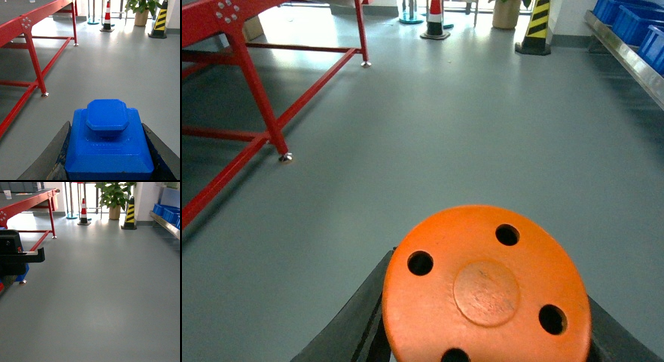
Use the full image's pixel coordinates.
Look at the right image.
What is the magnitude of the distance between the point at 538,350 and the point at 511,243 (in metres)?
0.023

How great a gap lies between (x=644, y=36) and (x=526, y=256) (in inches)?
102.14

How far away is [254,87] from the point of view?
4.468 ft

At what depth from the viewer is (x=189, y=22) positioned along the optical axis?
1.019m

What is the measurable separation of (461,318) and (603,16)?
10.150ft

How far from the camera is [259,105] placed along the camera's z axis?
1.427 metres

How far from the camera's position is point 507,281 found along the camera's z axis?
0.216ft

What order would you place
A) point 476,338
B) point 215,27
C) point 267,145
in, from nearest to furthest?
point 476,338
point 215,27
point 267,145

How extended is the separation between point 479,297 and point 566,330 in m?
0.020

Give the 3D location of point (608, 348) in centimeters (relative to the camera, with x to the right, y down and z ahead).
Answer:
(3.9, 3.5, 6.5)

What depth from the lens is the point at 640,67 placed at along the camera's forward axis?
183.4cm

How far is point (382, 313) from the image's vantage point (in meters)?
0.067

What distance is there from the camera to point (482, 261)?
67 millimetres

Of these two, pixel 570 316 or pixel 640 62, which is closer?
pixel 570 316

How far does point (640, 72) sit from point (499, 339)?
2298mm

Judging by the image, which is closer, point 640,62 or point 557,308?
point 557,308

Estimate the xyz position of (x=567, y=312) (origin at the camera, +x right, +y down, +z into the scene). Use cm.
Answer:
(3.0, 2.7, 6.5)

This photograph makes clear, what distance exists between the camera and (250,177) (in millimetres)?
1579

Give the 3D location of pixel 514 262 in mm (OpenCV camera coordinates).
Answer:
(19, 17, 68)

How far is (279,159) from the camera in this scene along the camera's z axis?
168.6cm

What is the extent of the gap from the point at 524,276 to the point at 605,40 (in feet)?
9.383

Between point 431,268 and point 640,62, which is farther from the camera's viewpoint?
point 640,62

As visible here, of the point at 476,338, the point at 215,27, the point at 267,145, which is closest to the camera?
the point at 476,338
